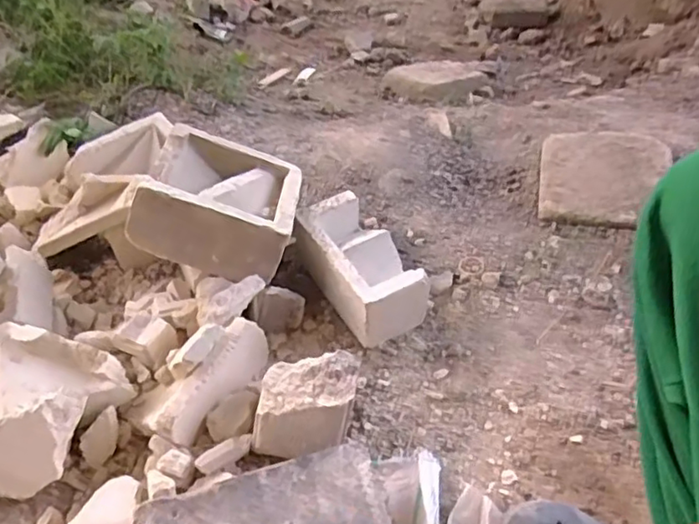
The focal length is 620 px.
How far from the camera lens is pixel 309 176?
1.058 metres

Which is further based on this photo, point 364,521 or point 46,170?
point 46,170

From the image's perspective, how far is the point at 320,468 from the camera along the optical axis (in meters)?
0.647

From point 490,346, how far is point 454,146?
0.454 meters

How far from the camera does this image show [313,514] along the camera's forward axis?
24.17 inches

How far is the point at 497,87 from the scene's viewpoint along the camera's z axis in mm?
1548

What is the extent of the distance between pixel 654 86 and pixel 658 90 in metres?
0.032

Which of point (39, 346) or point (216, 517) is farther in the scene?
point (39, 346)

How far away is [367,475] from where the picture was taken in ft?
2.090

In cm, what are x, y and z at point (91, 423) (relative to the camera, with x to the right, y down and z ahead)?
(-30.6, 19.2, 74.3)

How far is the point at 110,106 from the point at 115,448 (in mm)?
670

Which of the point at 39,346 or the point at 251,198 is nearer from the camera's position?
the point at 39,346

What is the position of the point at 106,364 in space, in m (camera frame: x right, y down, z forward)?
(-0.278, 0.118, 0.717)

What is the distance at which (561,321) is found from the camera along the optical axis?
0.847 metres

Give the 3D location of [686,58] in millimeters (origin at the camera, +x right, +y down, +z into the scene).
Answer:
(764, -462, 1389)

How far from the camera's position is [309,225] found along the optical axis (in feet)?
2.853

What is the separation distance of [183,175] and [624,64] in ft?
4.004

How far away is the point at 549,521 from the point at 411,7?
1671 millimetres

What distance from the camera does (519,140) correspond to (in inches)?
44.16

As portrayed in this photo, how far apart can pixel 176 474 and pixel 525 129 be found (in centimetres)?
84.3

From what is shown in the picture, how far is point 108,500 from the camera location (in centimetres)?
65.1

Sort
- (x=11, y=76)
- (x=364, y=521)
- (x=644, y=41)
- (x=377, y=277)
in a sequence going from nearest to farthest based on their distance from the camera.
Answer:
(x=364, y=521) < (x=377, y=277) < (x=11, y=76) < (x=644, y=41)

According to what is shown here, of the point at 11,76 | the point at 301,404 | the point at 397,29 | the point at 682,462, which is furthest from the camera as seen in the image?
the point at 397,29
